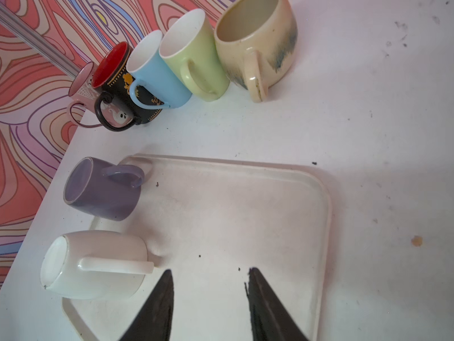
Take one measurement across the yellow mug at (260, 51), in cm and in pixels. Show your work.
True size ≈ 9.4 cm
Opposite edges: (217, 51), (294, 51)
Size in pixels = 294 - 217 = 77 px
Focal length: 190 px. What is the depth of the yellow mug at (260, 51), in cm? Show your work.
Depth = focal length · true size / size in pixels = 190 · 9.4 / 77 = 23.2 cm
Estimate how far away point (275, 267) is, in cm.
18.7
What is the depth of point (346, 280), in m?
0.159
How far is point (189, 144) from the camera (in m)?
0.327
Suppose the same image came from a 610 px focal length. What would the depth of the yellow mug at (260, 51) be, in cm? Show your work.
Depth = focal length · true size / size in pixels = 610 · 9.4 / 77 = 74.5 cm
